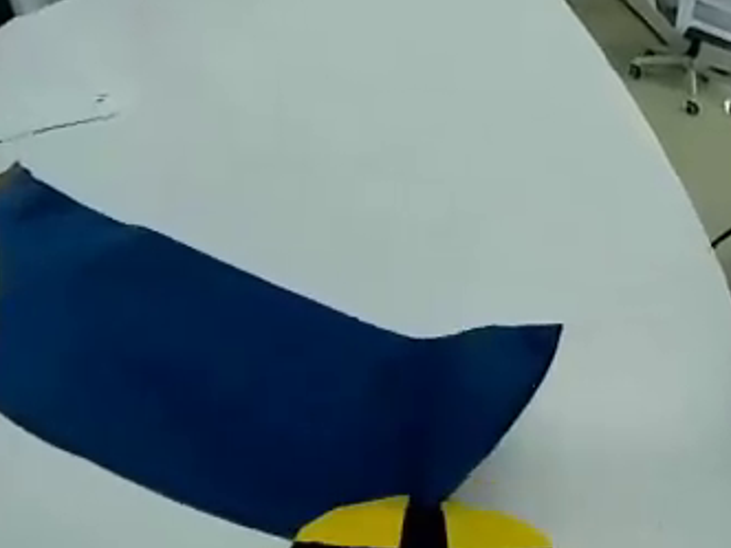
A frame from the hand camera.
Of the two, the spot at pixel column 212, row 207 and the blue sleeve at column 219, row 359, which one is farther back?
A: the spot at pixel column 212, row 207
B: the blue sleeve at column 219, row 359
A: the spot at pixel column 212, row 207

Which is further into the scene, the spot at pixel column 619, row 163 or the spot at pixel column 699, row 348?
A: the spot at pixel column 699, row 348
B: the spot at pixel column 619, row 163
B: the spot at pixel column 619, row 163

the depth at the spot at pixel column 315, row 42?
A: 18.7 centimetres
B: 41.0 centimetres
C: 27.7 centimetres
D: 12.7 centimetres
B: 41.0 centimetres

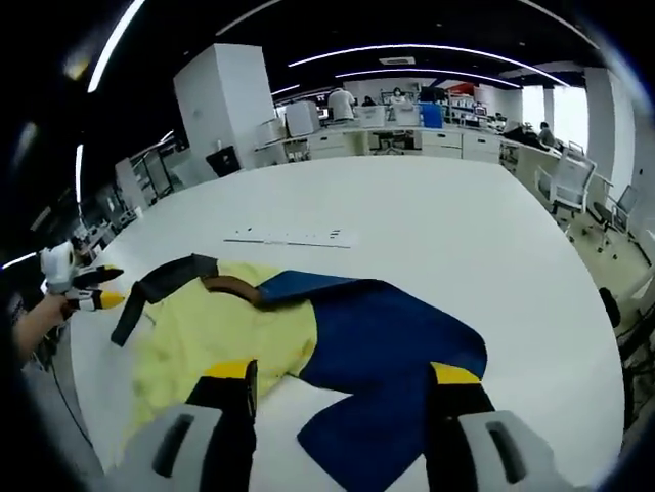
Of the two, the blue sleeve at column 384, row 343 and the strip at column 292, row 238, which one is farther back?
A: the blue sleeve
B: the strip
B: the strip

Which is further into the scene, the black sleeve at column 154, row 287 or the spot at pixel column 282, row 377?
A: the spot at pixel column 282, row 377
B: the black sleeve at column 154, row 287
B: the black sleeve at column 154, row 287

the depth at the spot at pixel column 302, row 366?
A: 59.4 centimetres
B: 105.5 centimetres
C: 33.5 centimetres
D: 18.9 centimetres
D: 18.9 centimetres

